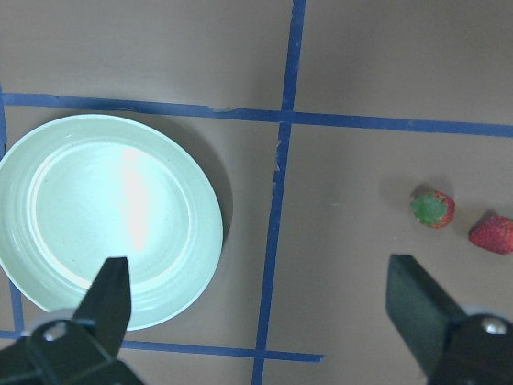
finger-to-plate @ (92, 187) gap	243 mm
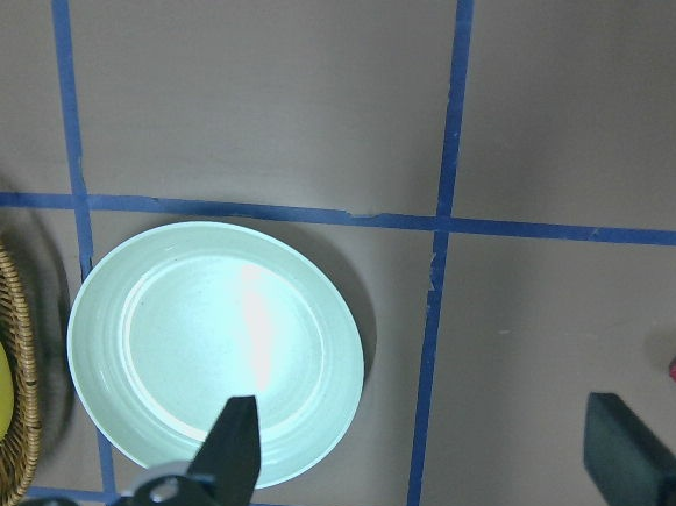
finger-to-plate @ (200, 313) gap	252 mm
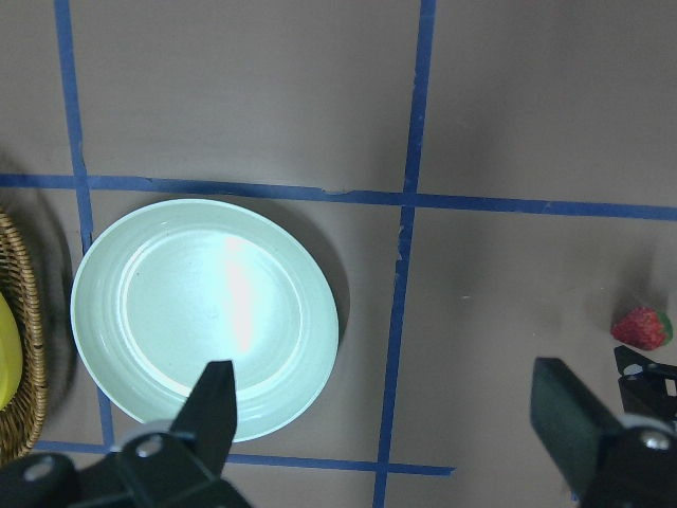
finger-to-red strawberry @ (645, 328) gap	286 mm
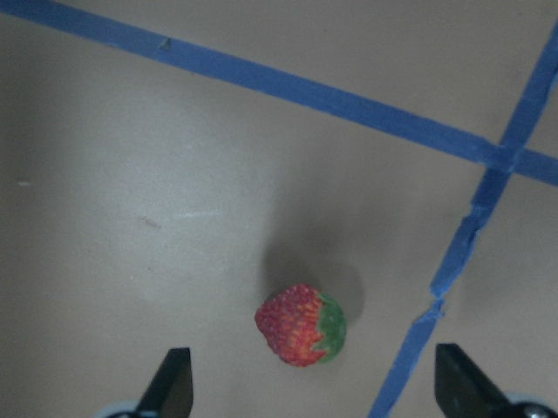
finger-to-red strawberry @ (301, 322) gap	18 mm
